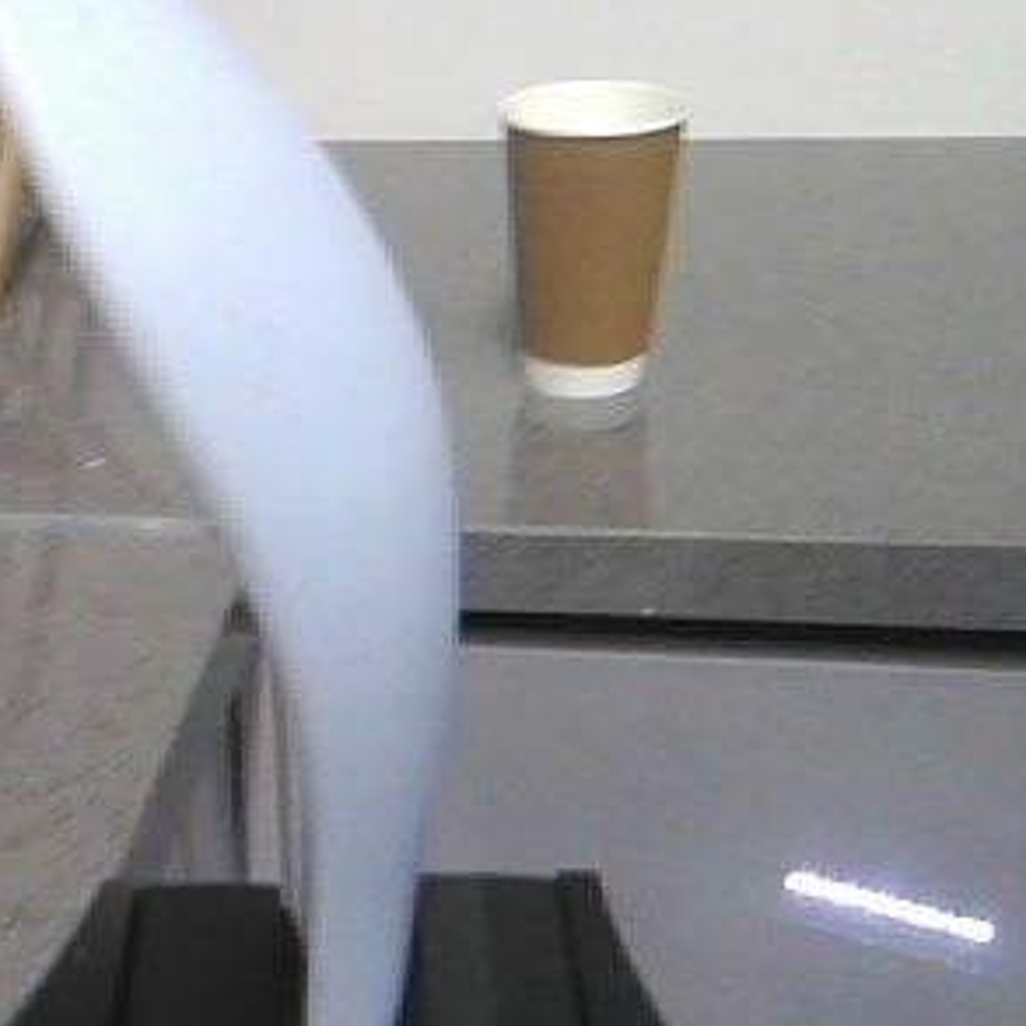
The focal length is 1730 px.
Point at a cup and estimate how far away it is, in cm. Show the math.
Position in the image: (590, 145)
Endpoints: (593, 82), (593, 397)
Span in pixels = 397 - 82 = 315 px
Real span ≈ 14.9 cm
Depth = focal length * real span / span in pixels = 1730 * 14.9 / 315 = 81.8 cm
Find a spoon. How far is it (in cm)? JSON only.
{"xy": [239, 278], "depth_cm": 9.4}
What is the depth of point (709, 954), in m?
0.80
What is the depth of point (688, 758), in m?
0.75
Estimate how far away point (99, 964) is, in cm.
10.3
